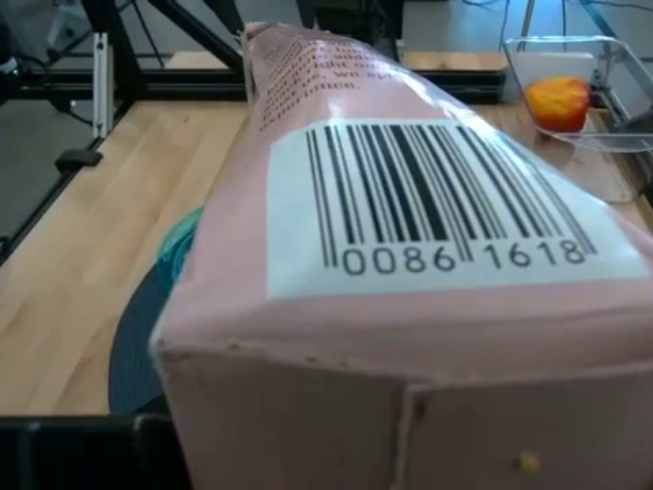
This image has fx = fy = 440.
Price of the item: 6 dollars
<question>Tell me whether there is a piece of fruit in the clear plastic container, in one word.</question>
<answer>Yes</answer>
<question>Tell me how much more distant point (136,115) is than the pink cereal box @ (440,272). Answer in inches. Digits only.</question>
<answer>25.4</answer>
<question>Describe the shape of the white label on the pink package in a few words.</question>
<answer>Roughly rectangular</answer>
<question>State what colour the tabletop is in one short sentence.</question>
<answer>The tabletop is a light wood brown.</answer>
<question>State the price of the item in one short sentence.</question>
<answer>The item costs 6 dollars.</answer>
